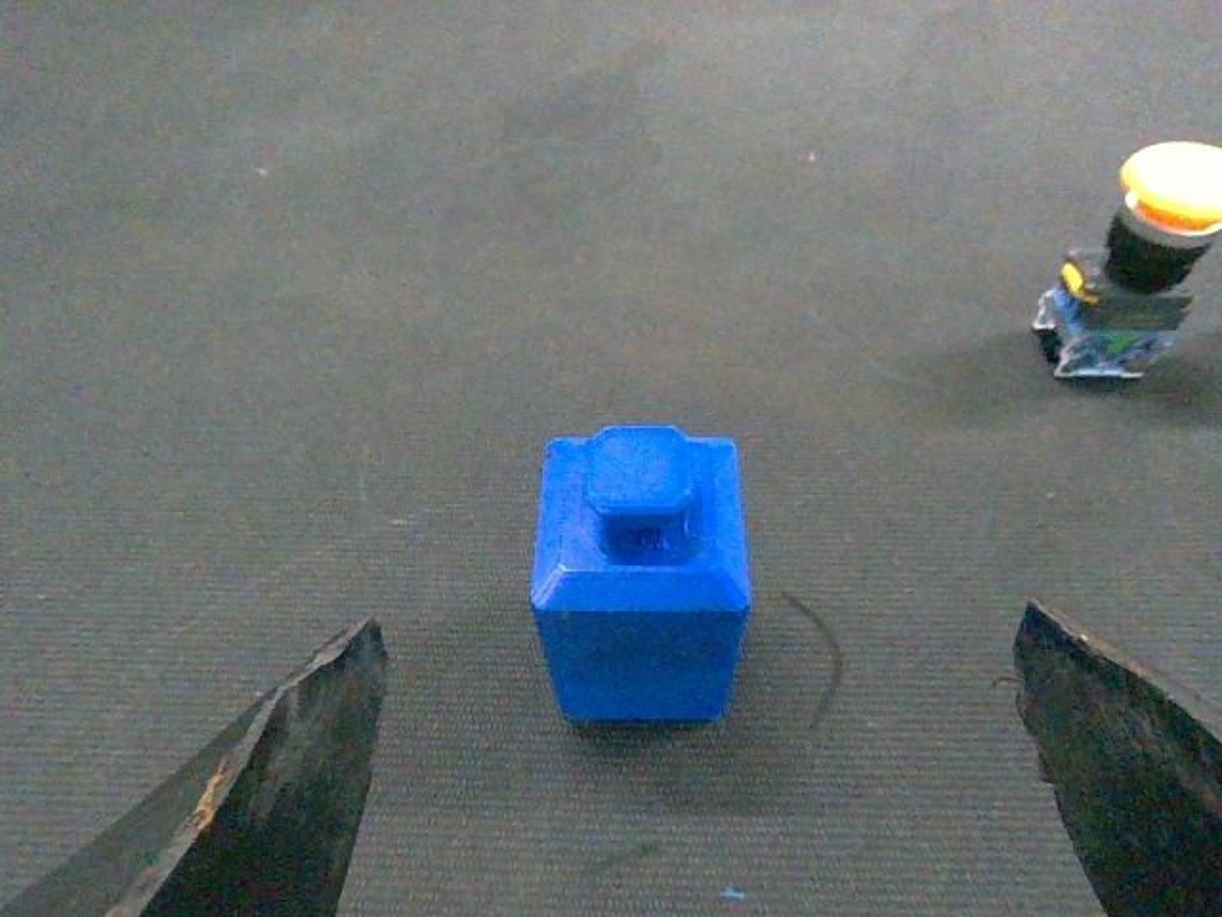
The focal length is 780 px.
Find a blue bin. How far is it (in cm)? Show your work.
Position in the image: (638, 583)
Edges: (533, 574), (747, 574)
Span in pixels = 747 − 533 = 214 px
True span ≈ 4.5 cm
Distance = focal length × true span ÷ span in pixels = 780 × 4.5 ÷ 214 = 16.4 cm
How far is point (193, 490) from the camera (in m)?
0.27
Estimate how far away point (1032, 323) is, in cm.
31.7
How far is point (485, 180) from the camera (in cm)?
39.5
